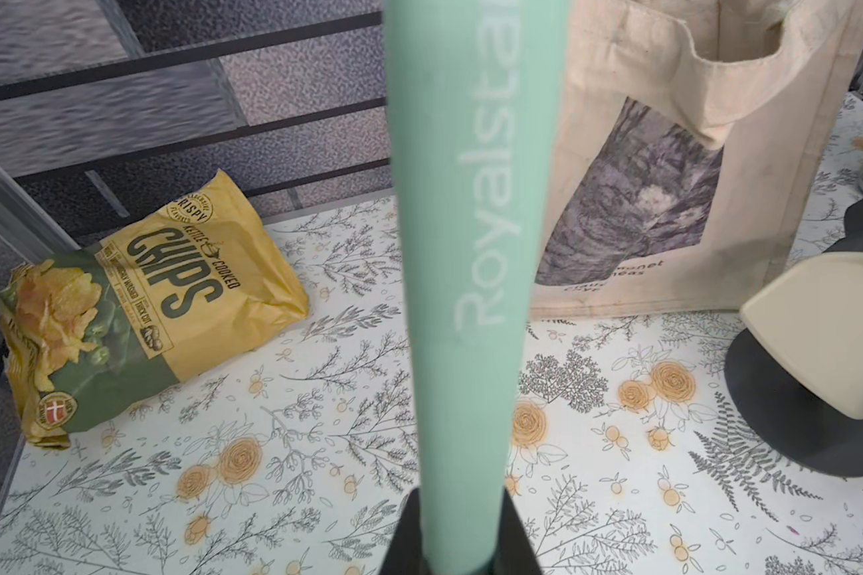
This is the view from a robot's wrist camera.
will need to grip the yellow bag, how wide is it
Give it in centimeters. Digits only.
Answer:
16.2
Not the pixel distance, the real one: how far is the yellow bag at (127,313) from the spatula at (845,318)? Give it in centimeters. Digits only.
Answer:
57.3
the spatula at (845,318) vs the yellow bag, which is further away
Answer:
yellow bag
